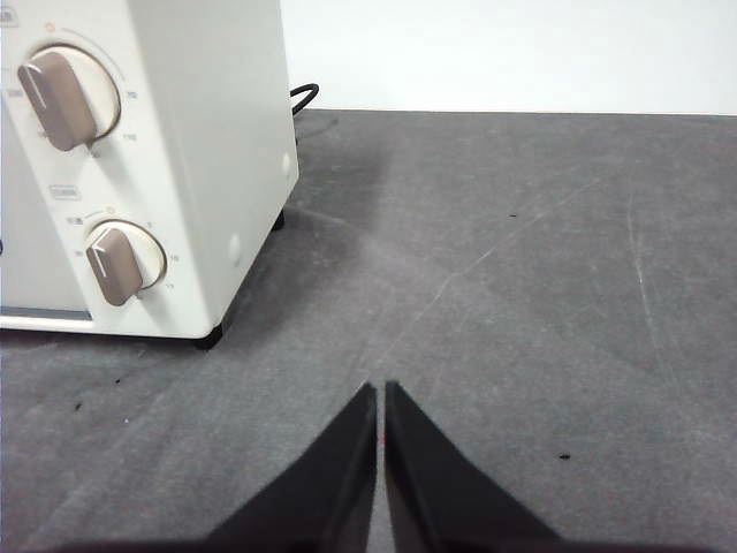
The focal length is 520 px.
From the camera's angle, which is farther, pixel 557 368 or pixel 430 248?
pixel 430 248

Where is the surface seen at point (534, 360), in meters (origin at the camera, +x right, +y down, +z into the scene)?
(0.090, 0.049, 0.297)

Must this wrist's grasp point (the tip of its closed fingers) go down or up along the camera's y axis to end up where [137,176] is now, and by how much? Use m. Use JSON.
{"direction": "up", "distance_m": 0.071}

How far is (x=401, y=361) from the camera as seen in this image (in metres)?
0.298

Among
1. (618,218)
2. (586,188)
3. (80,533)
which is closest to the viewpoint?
(80,533)

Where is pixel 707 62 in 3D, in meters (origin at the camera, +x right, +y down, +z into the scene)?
(0.392, -0.252, 0.618)

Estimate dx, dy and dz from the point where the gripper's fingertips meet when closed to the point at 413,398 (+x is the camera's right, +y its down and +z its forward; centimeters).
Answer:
(1.8, 3.6, 15.2)

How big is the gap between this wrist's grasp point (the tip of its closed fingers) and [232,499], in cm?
14.0

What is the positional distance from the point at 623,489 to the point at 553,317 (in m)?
0.120

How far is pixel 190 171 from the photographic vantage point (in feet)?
0.772

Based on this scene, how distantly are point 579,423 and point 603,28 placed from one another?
528mm

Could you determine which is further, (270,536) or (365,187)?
(365,187)

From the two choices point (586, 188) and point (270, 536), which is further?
point (586, 188)

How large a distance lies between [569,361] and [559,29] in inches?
18.70

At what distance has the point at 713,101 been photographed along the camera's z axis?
0.642 metres

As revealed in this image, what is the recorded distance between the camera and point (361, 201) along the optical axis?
47.2 cm

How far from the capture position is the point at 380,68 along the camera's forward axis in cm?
65.6

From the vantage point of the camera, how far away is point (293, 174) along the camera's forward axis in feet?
1.359

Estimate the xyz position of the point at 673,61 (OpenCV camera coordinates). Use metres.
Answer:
(0.352, -0.254, 0.621)

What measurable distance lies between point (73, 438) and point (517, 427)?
218 mm

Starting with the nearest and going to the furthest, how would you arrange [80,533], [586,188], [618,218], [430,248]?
[80,533]
[430,248]
[618,218]
[586,188]

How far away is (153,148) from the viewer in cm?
21.4

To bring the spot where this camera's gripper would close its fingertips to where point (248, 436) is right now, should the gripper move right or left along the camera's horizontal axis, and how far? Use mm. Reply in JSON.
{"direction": "left", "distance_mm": 64}

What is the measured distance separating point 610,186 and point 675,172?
0.080 meters

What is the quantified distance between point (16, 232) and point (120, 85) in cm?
10.4

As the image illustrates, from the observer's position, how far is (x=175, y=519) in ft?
0.722

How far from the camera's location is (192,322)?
0.879 ft
